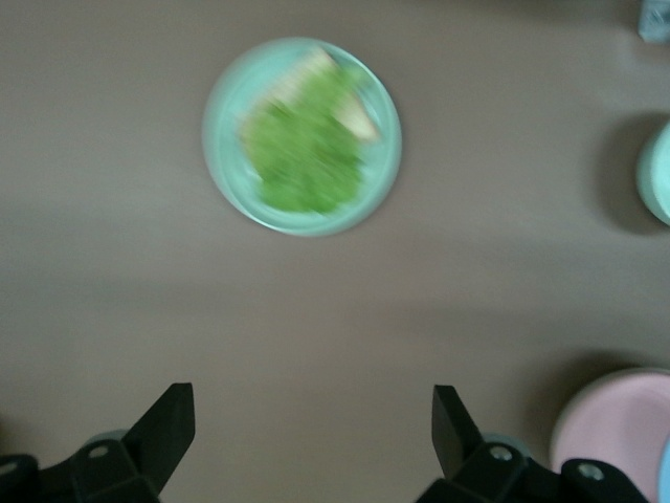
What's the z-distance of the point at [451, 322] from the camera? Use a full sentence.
The point at [451, 322] appears at a camera distance of 464mm.
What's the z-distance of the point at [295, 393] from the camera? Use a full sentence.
The point at [295, 393] appears at a camera distance of 474mm.
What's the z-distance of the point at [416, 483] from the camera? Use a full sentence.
The point at [416, 483] appears at a camera distance of 480mm.
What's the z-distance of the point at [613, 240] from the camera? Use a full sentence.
The point at [613, 240] appears at a camera distance of 452mm.
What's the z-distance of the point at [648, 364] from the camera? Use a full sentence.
The point at [648, 364] appears at a camera distance of 462mm.
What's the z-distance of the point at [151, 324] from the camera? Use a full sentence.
The point at [151, 324] appears at a camera distance of 471mm.
